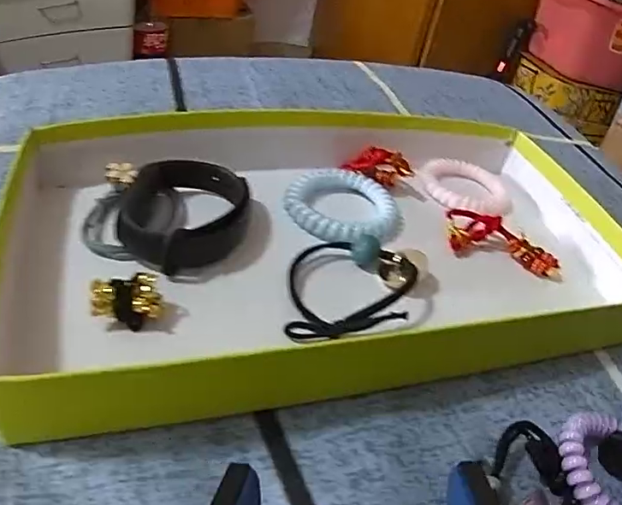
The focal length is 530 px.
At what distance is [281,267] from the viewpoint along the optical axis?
0.702ft

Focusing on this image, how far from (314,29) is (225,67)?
59.46 inches

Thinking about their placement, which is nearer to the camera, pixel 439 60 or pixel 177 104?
pixel 177 104

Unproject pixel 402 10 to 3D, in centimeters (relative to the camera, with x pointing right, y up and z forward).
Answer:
(20.0, 57.4, 112.9)

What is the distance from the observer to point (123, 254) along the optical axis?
202 mm

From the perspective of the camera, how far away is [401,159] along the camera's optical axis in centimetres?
26.3

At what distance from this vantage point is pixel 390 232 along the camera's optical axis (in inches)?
9.44

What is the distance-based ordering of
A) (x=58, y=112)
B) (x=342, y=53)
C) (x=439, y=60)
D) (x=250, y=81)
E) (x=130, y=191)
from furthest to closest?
(x=342, y=53)
(x=439, y=60)
(x=250, y=81)
(x=58, y=112)
(x=130, y=191)

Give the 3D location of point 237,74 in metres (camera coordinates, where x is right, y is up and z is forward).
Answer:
(-0.055, 0.132, 0.370)

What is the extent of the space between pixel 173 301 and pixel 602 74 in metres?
1.100

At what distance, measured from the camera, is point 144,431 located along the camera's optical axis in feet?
0.489

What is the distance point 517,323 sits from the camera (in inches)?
6.59

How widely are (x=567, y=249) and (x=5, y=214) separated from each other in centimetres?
27.2

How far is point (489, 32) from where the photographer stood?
1.060 metres

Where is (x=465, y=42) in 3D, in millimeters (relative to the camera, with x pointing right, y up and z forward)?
(328, 480, 1075)

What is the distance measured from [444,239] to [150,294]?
0.464 ft

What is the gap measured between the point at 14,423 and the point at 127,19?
1.287 meters

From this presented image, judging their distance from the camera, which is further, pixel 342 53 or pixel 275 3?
pixel 275 3

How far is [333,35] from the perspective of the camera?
5.173ft

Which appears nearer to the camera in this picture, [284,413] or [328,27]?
[284,413]

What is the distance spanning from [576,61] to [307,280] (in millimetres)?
1019

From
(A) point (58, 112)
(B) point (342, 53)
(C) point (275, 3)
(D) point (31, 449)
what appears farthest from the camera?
(C) point (275, 3)

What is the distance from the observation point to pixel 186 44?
4.865ft
